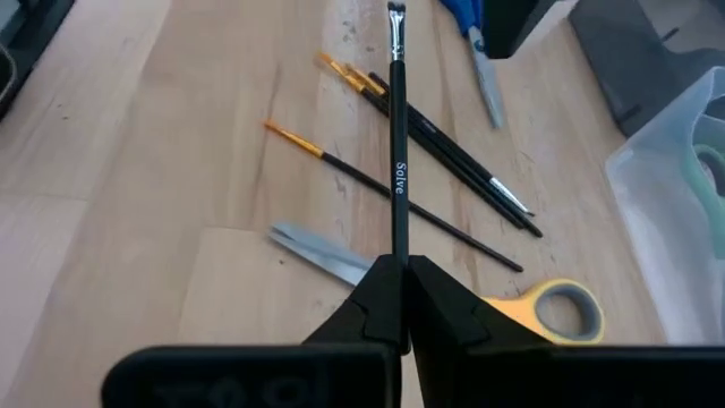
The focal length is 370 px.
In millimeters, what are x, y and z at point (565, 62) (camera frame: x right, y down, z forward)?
(186, -131, 332)

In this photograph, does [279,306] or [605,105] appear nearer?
[279,306]

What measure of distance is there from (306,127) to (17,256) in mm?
137

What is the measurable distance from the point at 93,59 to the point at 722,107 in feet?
1.275

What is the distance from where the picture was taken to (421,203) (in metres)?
0.206

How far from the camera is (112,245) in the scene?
0.148 m

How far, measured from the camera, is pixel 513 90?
28.7 cm

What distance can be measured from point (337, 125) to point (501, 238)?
117 mm

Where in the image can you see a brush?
[397, 170]

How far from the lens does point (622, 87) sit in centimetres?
30.6

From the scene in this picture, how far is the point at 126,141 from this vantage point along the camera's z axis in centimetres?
17.1

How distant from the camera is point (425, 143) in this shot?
0.225 m

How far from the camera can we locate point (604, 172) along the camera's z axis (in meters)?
0.271

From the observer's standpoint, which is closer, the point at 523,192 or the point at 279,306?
the point at 279,306

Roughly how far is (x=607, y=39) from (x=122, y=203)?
39.7 cm

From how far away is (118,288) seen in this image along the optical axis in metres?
0.141

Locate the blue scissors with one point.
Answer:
[476,47]

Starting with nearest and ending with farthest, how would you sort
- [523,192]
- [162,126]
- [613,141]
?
1. [162,126]
2. [523,192]
3. [613,141]

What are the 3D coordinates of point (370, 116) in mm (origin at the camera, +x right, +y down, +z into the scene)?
(4, -56, 227)
